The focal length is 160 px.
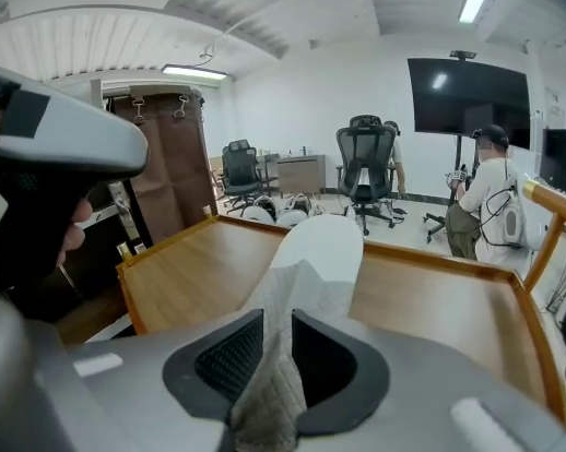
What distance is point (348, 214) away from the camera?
1.140m

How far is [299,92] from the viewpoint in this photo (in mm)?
2580

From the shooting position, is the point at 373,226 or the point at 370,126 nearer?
the point at 370,126

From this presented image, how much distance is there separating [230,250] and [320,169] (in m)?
2.776

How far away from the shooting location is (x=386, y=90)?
189.8 centimetres

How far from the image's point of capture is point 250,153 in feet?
7.992

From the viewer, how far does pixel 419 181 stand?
7.073 ft

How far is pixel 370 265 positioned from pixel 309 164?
2781 mm

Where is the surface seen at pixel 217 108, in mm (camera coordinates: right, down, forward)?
(-1540, -2828, 3336)

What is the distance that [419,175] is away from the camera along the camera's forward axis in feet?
6.963

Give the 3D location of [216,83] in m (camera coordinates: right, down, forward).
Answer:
(-1.538, -3.386, 3.046)

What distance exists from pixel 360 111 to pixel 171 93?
2876mm

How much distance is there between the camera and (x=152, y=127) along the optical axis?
34.3cm

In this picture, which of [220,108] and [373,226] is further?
[220,108]

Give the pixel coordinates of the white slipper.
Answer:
(313, 254)

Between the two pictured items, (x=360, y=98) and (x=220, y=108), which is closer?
(x=360, y=98)

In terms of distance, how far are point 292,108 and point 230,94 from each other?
1.722 meters

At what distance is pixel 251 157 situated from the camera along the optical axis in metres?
2.441
